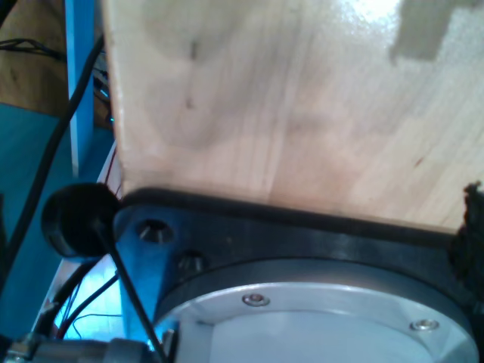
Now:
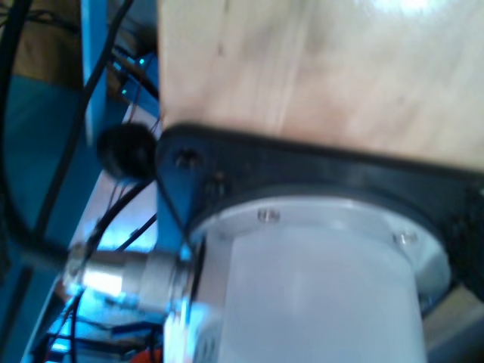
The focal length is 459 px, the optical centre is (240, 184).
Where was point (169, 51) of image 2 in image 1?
[123, 106]
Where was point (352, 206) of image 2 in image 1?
[358, 290]
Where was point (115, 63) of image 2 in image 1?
[101, 91]
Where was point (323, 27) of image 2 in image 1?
[319, 77]
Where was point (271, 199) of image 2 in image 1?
[259, 279]
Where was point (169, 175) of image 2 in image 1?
[133, 248]
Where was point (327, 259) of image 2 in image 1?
[330, 355]
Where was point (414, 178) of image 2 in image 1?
[434, 253]
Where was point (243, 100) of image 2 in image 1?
[220, 162]
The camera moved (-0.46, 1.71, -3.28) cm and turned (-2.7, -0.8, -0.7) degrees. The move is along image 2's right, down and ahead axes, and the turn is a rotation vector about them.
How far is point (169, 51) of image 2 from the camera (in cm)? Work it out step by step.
In image 1: (123, 106)
Lens distortion: small
Corrected for the turn = (123, 106) rotated by (2.7, 0.8, 0.7) degrees = (130, 82)
Disparity in x = 130 - 169 = -39 px
Pixels from centre = 130 - 240 = -110 px
Depth = (focal length · move right - pixels from centre · move ahead) / disparity = (459 · (-0.46) - (-110) · (-3.28)) / (-39) = (-211.14 - 360.8) / (-39) = -571.94 / (-39) = 14.7 cm
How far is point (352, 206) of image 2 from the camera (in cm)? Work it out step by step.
In image 1: (358, 290)
Lens distortion: small
Corrected for the turn = (358, 290) rotated by (2.7, 0.8, 0.7) degrees = (363, 269)
Disparity in y = 269 - 206 = 63 px
Pixels from centre = 269 - 184 = 85 px
Depth = (focal length · move down - pixels from centre · move ahead) / disparity = (459 · 1.71 - 85 · (-3.28)) / 63 = (784.89 - (-278.8)) / 63 = 1063.69 / 63 = 16.9 cm
